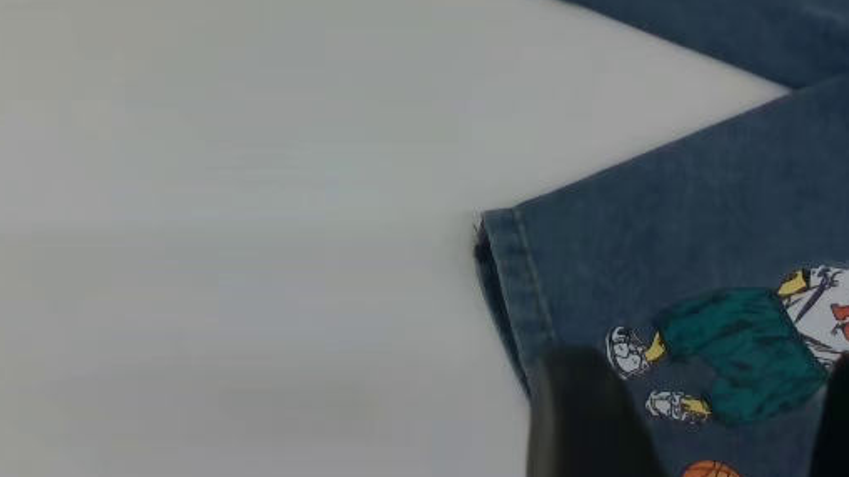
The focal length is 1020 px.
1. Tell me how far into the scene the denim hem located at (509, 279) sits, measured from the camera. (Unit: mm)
469 millimeters
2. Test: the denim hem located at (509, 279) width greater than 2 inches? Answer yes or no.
No
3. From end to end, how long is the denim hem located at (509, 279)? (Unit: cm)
7.6 centimeters
